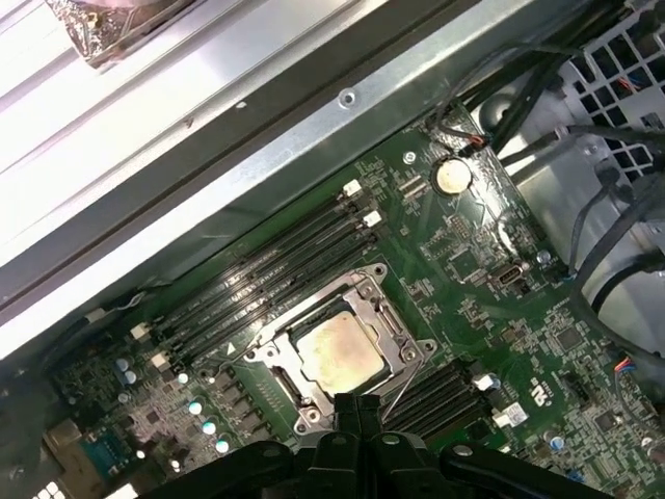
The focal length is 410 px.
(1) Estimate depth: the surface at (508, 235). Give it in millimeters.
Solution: About 248 millimeters.
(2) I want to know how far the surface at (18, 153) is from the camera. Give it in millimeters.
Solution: Roughly 271 millimeters from the viewpoint.
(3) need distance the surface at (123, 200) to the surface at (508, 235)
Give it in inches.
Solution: It comes to 8.5 inches.
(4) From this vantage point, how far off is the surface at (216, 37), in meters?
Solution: I'd estimate 0.268 meters.
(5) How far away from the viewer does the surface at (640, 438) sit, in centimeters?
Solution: It's 25.5 centimeters away.
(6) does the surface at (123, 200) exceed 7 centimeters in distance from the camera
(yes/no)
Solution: yes
